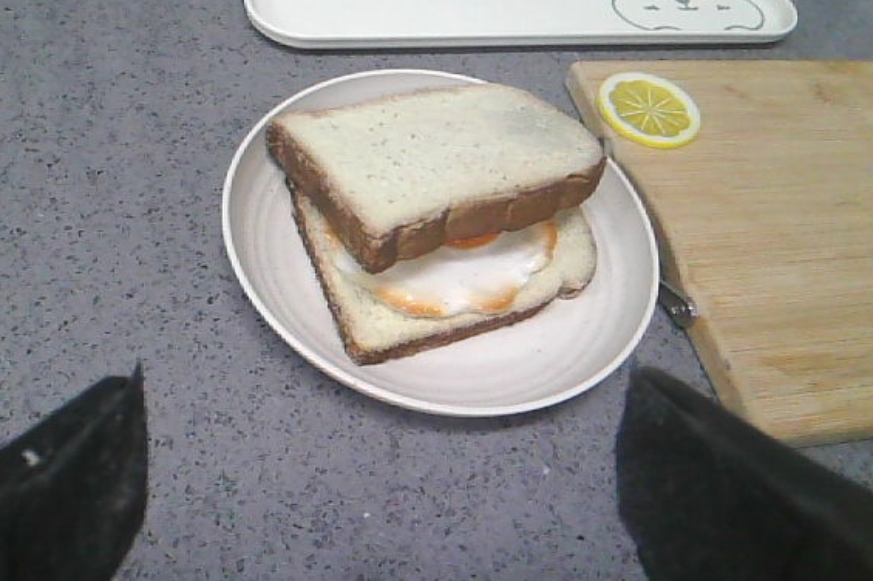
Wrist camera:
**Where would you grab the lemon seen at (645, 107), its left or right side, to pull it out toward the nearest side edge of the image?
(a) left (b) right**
b

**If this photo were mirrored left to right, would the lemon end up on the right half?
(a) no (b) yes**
a

